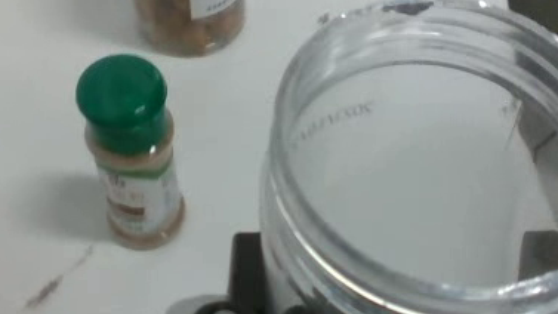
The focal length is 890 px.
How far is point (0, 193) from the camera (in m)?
0.451
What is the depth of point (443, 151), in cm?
18.1
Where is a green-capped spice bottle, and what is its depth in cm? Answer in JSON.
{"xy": [120, 92], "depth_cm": 35.5}
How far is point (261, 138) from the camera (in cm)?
46.8
